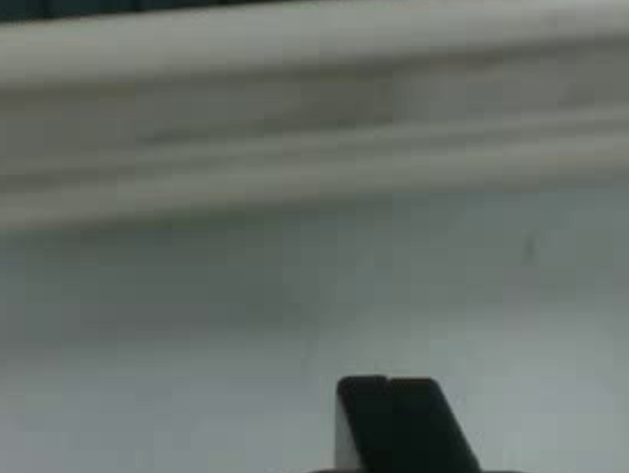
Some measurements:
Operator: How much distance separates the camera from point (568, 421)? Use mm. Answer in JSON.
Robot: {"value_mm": 363}
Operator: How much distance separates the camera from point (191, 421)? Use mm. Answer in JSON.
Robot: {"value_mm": 348}
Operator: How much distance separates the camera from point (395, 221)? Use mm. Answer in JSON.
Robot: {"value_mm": 380}
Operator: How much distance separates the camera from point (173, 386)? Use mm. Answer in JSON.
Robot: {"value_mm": 351}
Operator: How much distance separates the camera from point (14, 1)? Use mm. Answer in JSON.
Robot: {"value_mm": 392}
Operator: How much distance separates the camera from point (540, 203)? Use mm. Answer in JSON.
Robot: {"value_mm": 388}
